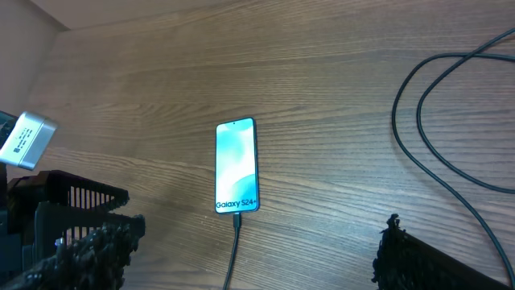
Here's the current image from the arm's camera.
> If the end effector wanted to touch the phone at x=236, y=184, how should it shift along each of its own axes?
1.2 in to the left, 6.5 in down and 11.3 in forward
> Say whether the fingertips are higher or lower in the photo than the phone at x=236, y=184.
lower
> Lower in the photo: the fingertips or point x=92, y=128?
the fingertips
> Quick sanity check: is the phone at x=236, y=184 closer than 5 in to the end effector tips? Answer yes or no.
no
